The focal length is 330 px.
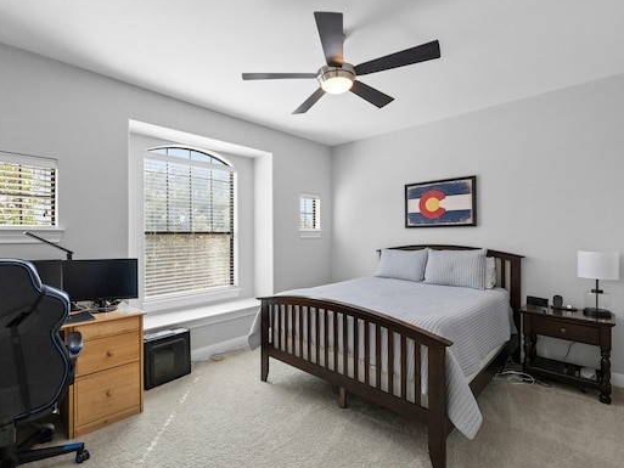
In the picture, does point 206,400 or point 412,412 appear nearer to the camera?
point 412,412

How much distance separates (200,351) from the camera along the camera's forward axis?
11.2ft

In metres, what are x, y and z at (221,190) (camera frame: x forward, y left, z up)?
(4.16, 1.17, 0.56)

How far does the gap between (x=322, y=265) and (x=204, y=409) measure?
288cm

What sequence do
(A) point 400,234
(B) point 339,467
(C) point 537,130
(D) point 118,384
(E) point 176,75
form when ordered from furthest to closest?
(A) point 400,234, (C) point 537,130, (E) point 176,75, (D) point 118,384, (B) point 339,467

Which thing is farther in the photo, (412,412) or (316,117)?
(316,117)

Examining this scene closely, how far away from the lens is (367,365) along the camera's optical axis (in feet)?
7.34

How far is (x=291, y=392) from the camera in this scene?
2731 mm

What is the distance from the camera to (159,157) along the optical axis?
3532 millimetres

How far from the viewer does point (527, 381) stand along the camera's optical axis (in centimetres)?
305

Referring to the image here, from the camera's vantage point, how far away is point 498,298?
10.1ft

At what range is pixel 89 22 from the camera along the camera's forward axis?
2.06 m

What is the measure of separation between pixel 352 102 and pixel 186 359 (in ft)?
9.93

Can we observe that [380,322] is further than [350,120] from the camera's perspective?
No

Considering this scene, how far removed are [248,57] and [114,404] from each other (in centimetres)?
275

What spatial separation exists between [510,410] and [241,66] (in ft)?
11.2

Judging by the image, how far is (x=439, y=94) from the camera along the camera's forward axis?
332cm

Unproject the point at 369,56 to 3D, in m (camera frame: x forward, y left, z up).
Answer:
(2.57, -0.43, 1.37)

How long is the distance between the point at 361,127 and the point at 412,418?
133 inches

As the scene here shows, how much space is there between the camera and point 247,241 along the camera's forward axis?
4.43 metres

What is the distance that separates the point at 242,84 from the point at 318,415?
2845 mm

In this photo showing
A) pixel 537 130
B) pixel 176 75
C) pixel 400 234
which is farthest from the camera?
pixel 400 234

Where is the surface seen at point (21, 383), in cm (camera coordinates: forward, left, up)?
(147, 138, -71)
